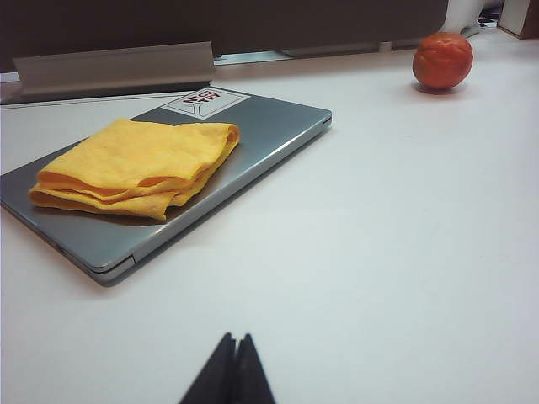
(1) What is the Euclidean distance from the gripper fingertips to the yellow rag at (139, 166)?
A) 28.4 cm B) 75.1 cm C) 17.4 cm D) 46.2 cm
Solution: A)
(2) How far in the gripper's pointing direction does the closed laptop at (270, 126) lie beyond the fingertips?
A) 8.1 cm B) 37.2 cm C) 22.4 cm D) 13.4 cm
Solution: B)
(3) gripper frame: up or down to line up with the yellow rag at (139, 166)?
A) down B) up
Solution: A)
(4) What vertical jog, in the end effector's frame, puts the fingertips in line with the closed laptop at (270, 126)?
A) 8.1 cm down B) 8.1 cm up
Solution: A)
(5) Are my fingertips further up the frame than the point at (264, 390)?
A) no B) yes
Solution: B)
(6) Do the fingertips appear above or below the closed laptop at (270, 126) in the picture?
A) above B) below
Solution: B)
